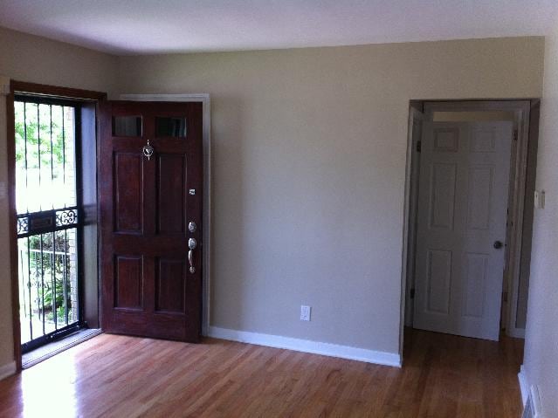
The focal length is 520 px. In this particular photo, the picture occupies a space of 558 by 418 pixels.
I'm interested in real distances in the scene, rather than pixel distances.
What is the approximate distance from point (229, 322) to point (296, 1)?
2.68 metres

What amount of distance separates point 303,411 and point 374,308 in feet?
3.47

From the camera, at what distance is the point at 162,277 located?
4.27m

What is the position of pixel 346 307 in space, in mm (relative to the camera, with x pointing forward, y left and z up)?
(3992, -515, -756)

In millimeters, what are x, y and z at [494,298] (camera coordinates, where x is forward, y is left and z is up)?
(4350, -1800, -743)

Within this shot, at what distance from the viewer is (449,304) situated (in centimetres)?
451

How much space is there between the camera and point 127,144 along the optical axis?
4.16m

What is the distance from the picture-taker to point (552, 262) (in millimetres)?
2677

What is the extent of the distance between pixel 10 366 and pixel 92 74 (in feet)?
7.43

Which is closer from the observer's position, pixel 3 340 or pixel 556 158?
pixel 556 158

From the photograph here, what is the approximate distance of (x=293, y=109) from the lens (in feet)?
13.0

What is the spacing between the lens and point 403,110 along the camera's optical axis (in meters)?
3.68

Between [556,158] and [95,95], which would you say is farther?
[95,95]

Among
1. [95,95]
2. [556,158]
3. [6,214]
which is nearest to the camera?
[556,158]

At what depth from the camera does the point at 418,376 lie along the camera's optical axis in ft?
12.1

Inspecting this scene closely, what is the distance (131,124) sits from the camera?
420cm

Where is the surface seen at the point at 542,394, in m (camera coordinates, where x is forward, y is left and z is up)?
(2.67, -1.35, -0.95)

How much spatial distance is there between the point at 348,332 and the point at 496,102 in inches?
88.0

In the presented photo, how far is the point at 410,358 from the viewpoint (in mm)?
4003

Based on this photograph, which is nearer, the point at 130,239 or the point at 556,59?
the point at 556,59

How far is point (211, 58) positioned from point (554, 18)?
2.44 meters

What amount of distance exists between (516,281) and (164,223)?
3002mm

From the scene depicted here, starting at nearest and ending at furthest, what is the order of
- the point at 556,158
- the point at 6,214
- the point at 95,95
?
the point at 556,158 → the point at 6,214 → the point at 95,95
